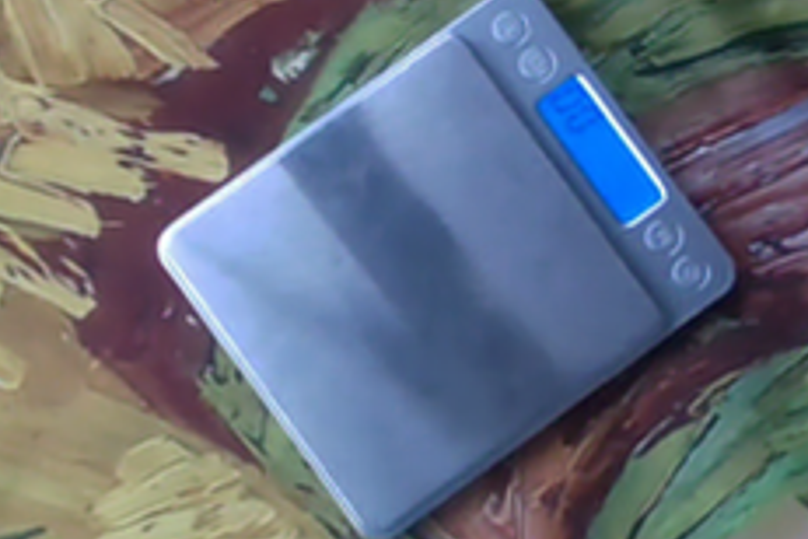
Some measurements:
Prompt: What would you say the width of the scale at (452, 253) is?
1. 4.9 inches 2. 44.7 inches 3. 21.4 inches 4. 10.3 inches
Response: 1

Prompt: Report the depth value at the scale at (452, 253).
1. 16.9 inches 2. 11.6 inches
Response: 1

